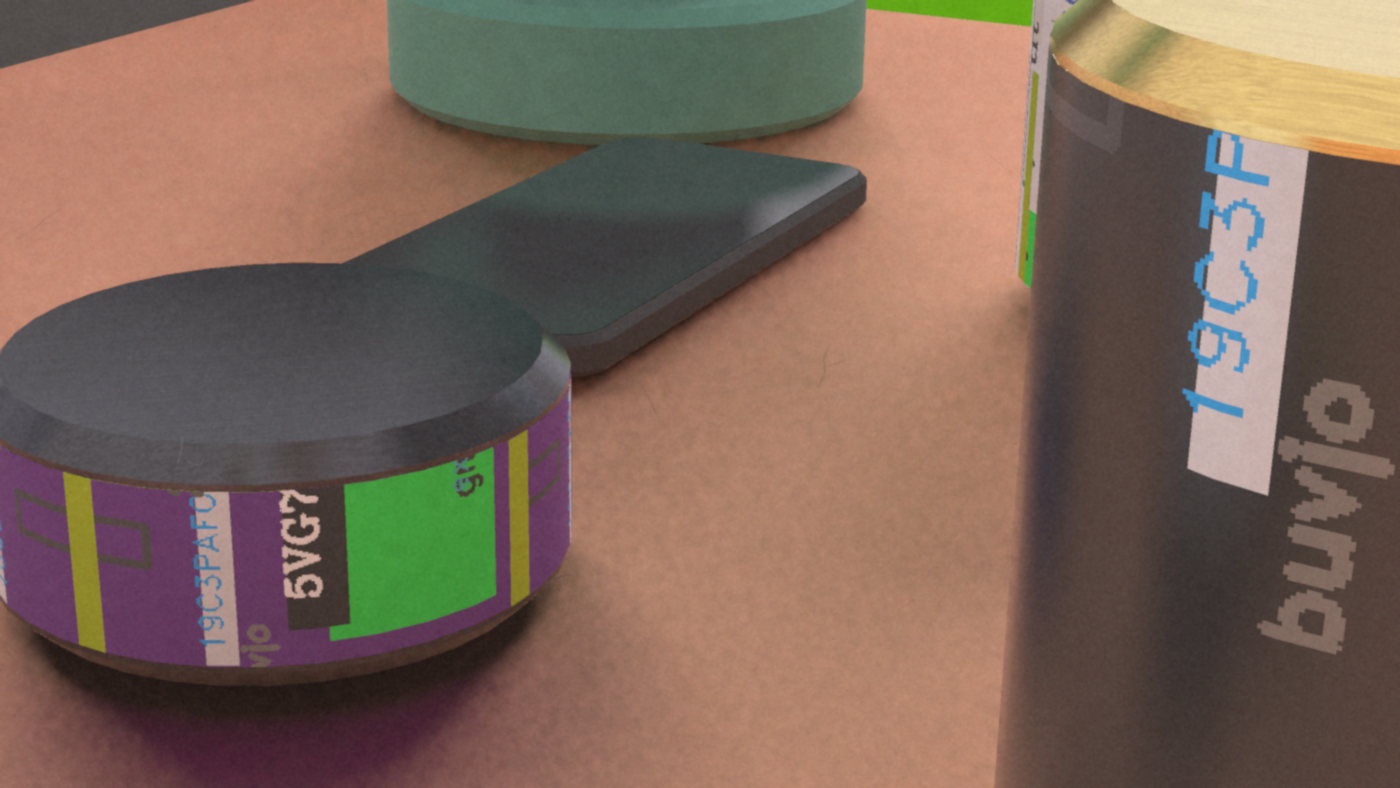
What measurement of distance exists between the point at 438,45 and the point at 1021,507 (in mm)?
404

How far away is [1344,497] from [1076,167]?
0.034m

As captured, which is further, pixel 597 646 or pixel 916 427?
pixel 916 427

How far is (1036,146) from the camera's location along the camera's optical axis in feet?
1.424

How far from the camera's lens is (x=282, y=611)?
288mm

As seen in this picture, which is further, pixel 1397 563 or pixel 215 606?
pixel 215 606

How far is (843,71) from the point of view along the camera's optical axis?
0.591m

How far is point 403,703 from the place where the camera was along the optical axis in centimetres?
29.2

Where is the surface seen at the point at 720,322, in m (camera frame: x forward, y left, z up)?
(0.438, -0.004, 0.014)

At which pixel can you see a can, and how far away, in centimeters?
[280, 471], 28.3 centimeters

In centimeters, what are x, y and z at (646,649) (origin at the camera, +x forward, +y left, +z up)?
(30.8, 0.7, -3.6)

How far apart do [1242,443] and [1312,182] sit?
2.1cm

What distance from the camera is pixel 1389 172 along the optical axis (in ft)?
0.493

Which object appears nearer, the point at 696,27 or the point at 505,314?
the point at 505,314

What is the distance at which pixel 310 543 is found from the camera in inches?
11.24

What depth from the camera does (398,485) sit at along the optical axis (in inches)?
11.33

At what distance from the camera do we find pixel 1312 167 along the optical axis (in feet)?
0.503

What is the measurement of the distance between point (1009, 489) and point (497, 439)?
0.102m
